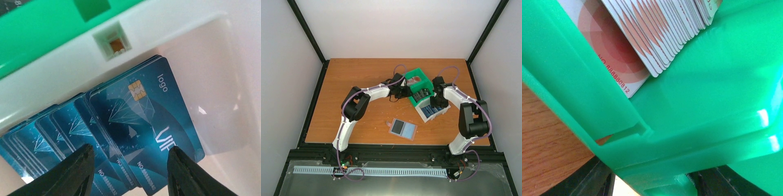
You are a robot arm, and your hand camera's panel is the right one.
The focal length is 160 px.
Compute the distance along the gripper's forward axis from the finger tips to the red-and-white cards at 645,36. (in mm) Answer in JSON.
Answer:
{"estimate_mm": 32}
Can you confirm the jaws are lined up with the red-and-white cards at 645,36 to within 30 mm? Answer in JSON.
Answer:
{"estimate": false}
